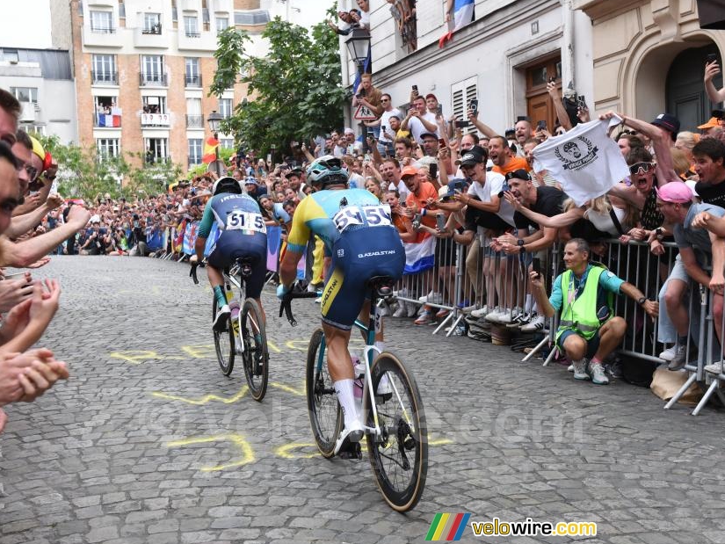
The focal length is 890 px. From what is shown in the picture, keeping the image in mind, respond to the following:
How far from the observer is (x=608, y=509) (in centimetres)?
462

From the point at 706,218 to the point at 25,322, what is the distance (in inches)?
206

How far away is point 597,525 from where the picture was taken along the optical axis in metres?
4.39

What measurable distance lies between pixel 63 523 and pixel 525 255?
6.10m

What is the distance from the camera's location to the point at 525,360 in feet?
29.5

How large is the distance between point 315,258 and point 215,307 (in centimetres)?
468

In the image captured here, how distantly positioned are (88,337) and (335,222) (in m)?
6.25

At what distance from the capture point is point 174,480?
5.20 meters

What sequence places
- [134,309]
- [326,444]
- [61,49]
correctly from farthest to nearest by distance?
1. [61,49]
2. [134,309]
3. [326,444]

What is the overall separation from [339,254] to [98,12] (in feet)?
241

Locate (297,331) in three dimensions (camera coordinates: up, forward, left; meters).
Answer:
(-0.73, 10.88, 0.79)

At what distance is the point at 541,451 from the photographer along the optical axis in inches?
224

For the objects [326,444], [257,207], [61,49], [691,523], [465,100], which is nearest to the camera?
[691,523]

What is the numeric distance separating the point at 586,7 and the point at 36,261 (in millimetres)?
11618

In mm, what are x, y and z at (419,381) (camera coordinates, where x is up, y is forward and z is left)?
(-968, 7881, -503)

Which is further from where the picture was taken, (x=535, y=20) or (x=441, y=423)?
(x=535, y=20)

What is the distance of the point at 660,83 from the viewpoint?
525 inches

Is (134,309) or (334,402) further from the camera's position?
(134,309)

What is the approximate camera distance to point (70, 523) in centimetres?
455

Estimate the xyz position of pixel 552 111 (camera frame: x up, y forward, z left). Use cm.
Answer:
(285, 1580, -336)

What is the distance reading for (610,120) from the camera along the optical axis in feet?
26.4

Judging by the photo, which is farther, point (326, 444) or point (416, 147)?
point (416, 147)

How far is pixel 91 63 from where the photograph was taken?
235 feet
